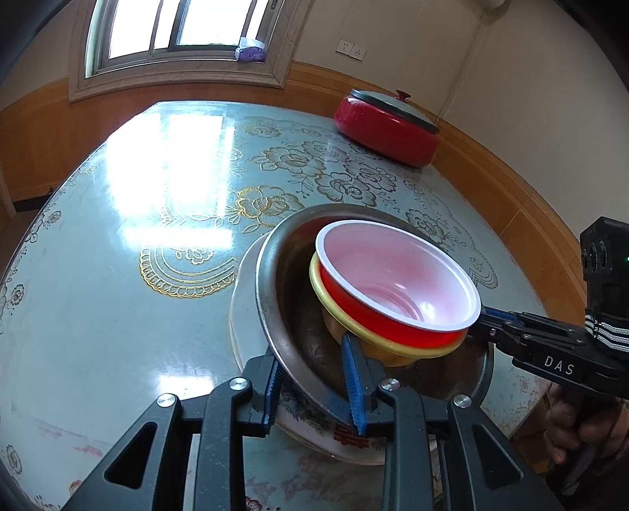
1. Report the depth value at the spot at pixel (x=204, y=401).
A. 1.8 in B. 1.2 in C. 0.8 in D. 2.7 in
D
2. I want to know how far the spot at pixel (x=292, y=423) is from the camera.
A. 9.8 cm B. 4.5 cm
A
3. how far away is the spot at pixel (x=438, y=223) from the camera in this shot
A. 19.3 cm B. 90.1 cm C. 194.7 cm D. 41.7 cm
D
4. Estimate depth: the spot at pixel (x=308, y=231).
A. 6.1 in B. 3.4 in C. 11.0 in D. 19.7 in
A
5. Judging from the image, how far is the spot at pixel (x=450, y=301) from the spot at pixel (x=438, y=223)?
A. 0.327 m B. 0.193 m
A
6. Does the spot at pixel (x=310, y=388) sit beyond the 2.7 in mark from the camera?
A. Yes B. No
A
